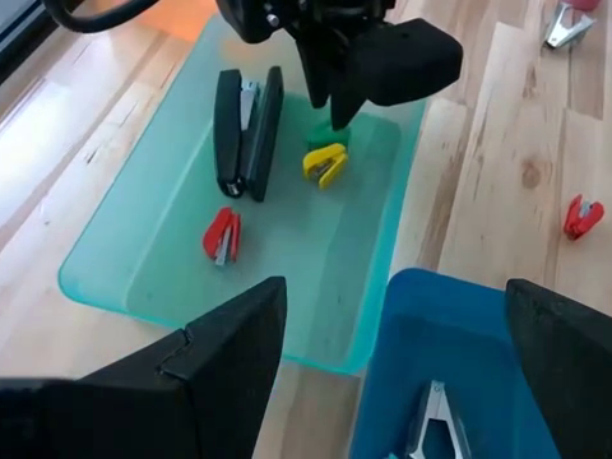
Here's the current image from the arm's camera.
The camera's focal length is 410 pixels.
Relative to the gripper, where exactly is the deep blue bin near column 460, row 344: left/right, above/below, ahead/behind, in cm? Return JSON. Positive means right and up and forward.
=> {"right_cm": 6.5, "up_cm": -13.1, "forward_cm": 17.0}
